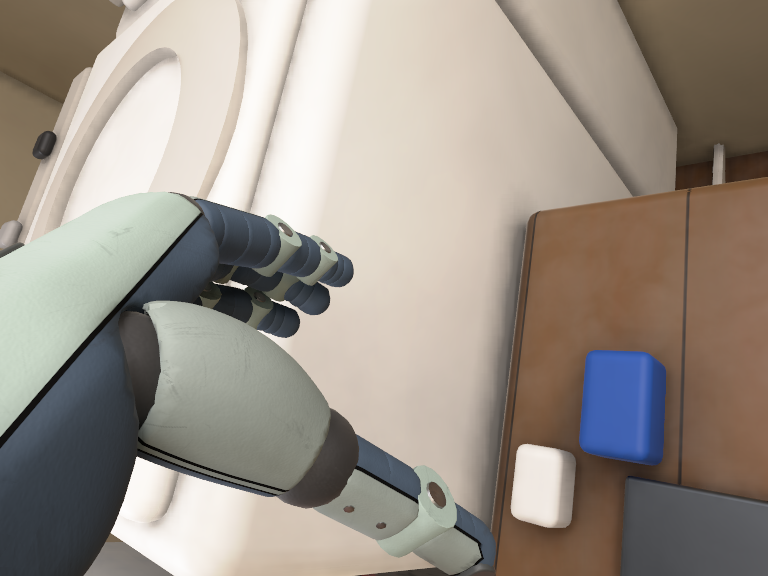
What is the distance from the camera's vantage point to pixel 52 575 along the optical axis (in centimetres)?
5.7

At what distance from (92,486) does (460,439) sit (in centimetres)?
43.2

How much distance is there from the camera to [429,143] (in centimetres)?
45.1

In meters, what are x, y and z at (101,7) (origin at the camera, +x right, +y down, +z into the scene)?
(-0.595, -0.591, 1.102)

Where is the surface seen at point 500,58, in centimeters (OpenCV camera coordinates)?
(12.3, -24.2, 55.2)

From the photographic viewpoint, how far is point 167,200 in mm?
107

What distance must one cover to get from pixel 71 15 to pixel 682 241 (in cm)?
129.6

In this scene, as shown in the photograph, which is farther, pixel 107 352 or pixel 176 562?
pixel 176 562

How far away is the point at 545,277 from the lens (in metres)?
0.513

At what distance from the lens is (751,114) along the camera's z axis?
1.056m

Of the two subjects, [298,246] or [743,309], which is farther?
[743,309]

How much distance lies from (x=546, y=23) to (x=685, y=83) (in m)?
0.528

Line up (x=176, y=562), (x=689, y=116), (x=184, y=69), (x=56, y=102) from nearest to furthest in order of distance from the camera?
(x=176, y=562) → (x=184, y=69) → (x=689, y=116) → (x=56, y=102)

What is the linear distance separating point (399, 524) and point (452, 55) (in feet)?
1.525

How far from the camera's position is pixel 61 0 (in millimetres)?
1104

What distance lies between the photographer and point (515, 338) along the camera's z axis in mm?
515

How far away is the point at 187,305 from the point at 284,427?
0.98 inches

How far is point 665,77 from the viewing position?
1003 mm

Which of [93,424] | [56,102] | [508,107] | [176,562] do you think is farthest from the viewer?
[56,102]

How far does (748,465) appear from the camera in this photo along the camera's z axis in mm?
365

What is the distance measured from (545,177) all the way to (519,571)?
0.421 metres

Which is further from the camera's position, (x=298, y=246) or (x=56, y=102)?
(x=56, y=102)

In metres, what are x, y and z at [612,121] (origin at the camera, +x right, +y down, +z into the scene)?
(0.356, -0.260, 0.816)
